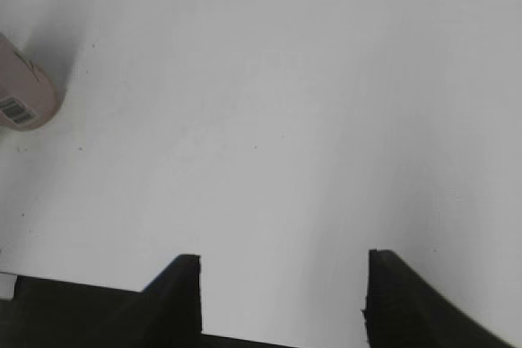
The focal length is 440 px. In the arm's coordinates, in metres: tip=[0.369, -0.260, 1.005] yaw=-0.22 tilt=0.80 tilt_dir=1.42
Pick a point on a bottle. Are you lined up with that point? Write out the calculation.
Bottle: pixel (29, 100)
Where the gripper would land if lowered vertically: (301, 338)
Gap right in the picture ≈ -0.232 m
Gap up in the picture ≈ 0.201 m
Picture right, in the arm's axes = (cos(yaw), sin(yaw)) = (cos(-0.22), sin(-0.22)) = (0.976, -0.218)
Picture up, in the arm's axes = (-sin(yaw), cos(yaw)) = (0.218, 0.976)
Move = gap right · picture right + gap up · picture up = -0.232 · (0.976, -0.218) + 0.201 · (0.218, 0.976) = (-0.183, 0.247) m
Target = tip + move = (0.369, -0.260) + (-0.183, 0.247) = (0.186, -0.013) m
Distance to move = √((-0.183)² + 0.247²) = 0.307 m
Lined up (within 0.02 m)? 0.307 ≥ 0.02, so no
